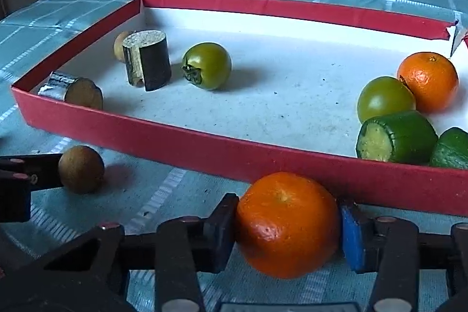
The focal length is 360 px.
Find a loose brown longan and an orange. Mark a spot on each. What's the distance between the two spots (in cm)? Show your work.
Loose brown longan: at (81, 169), depth ≈ 16.7 cm
Orange: at (287, 224), depth ≈ 11.4 cm
Difference across the image ≈ 10.9 cm
Depth difference = 16.7 - 11.4 = 5.3 cm
Straight-line distance = √(difference across the image² + depth difference²) = √(10.9² + 5.3²) = 12.1 cm
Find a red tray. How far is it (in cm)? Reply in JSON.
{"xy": [214, 149], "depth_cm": 17.3}
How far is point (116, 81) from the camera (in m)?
0.267
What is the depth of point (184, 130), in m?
0.171
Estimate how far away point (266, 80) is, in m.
0.270
